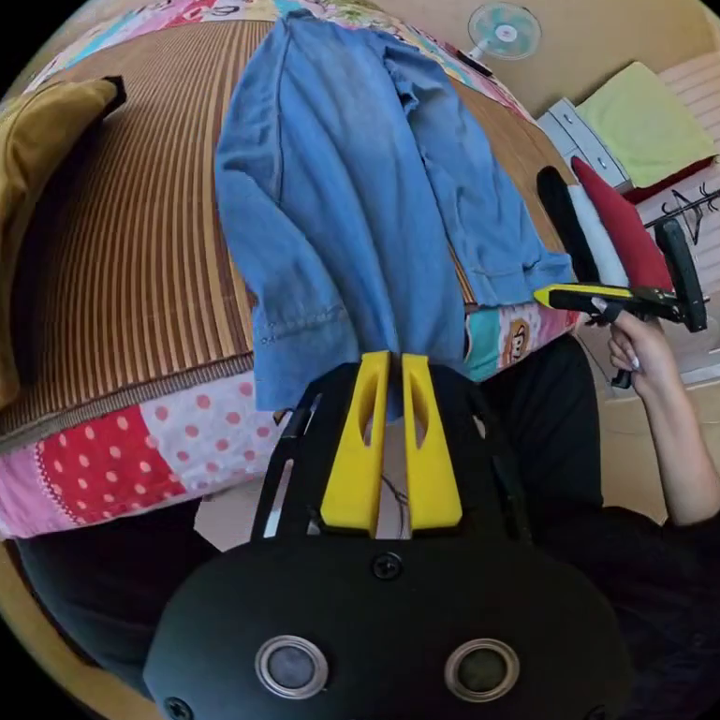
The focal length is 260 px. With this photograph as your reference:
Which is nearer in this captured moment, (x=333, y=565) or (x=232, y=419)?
(x=333, y=565)

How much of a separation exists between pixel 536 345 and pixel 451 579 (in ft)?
1.715

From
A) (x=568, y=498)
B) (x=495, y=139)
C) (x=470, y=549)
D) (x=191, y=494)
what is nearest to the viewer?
(x=470, y=549)

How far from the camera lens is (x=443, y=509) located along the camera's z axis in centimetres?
6.1

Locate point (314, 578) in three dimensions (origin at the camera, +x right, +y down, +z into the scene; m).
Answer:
(-0.011, 0.046, 0.045)

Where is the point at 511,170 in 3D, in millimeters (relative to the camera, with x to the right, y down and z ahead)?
(418, -556, 567)

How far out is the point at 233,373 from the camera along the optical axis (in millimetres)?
223

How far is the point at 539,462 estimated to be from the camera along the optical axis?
0.441m

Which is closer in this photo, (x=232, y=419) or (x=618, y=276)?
(x=232, y=419)

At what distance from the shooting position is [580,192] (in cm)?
54.4

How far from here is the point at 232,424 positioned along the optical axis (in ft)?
0.735

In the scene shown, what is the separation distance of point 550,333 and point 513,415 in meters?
0.195

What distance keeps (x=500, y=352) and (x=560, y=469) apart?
30.3 centimetres

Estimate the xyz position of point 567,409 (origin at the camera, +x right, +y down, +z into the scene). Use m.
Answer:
(0.443, 0.109, 0.449)

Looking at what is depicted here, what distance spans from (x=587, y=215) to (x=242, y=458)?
39.26 inches

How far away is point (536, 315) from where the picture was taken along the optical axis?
0.424 m

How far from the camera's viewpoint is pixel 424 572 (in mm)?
44

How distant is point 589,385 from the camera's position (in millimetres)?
478

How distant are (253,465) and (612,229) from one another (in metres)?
0.989

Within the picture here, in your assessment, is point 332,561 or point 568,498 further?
point 568,498

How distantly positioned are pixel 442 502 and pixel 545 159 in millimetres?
1366

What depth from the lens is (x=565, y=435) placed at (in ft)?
1.416

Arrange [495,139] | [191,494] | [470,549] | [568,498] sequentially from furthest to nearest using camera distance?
[495,139] → [568,498] → [191,494] → [470,549]
